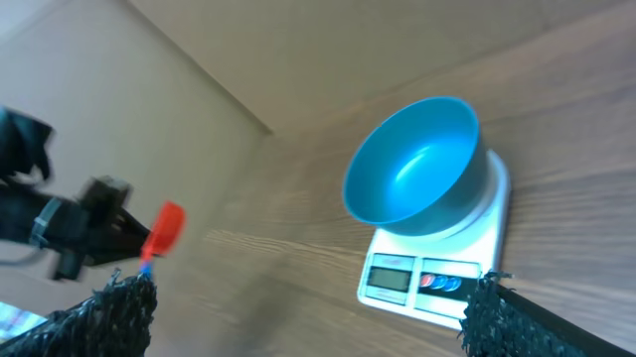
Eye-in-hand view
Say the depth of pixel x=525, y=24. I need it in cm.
~46.2 centimetres.

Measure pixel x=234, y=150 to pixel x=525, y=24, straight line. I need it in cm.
~82.8 centimetres.

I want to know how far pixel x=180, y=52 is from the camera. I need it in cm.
~93.9 centimetres.

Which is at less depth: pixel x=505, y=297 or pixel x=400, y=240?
Pixel x=505, y=297.

